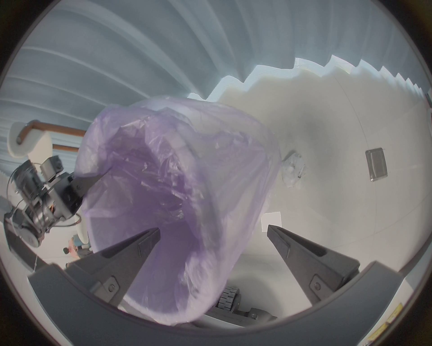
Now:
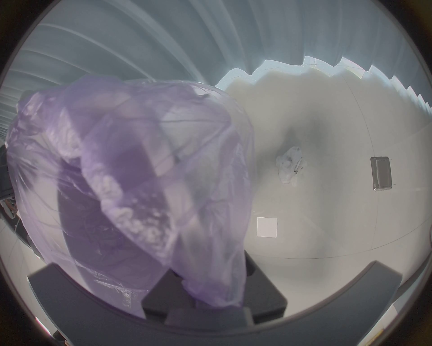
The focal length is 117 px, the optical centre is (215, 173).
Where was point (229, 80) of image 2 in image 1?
[222, 89]
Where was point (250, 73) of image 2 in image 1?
[242, 80]
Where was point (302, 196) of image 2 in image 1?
[306, 196]
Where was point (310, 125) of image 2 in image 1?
[307, 128]
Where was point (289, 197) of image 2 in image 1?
[295, 199]
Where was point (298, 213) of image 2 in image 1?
[304, 212]
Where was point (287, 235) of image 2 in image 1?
[297, 233]
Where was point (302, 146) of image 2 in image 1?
[302, 149]
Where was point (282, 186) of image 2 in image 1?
[287, 189]
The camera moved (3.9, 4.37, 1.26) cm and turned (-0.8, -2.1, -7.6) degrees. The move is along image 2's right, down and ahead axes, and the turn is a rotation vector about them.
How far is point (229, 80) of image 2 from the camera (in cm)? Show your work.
Same point in image 1: (222, 89)
Lens distortion: too large to triangulate
Estimated depth ≈ 49.6 cm
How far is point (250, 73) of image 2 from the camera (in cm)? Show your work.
Same point in image 1: (242, 80)
Lens distortion: too large to triangulate
Estimated depth ≈ 43.3 cm
